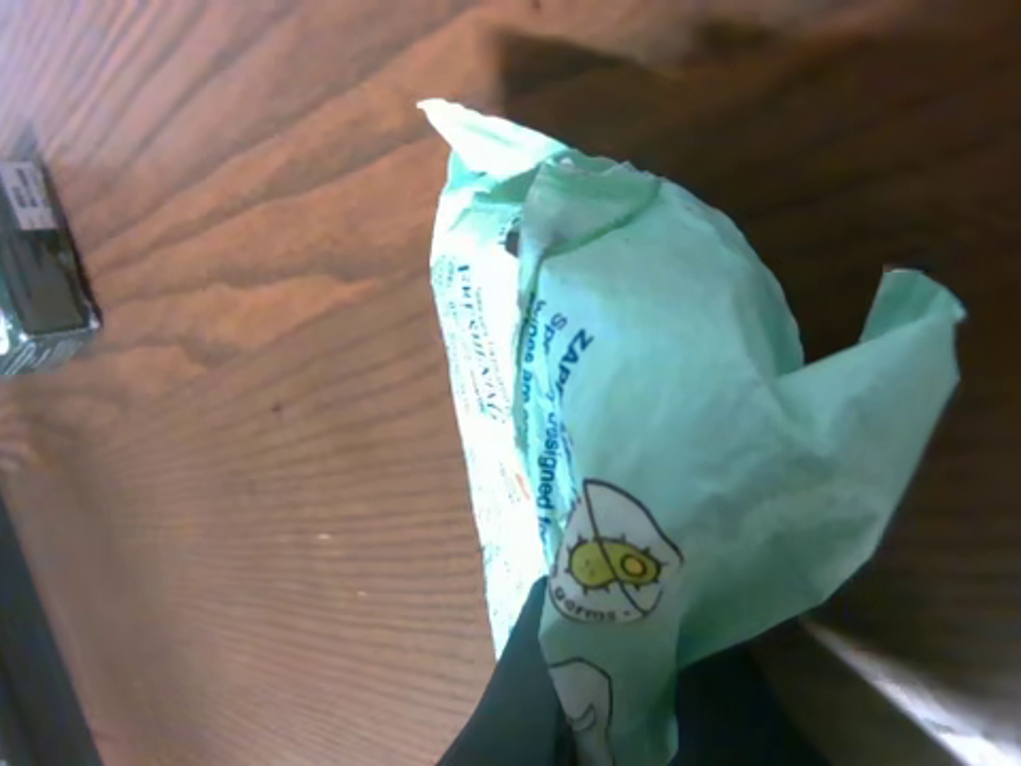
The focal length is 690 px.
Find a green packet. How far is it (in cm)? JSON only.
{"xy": [692, 467], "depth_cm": 6.3}
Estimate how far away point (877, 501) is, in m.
0.068
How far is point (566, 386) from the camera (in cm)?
6.6
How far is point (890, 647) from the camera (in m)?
0.088
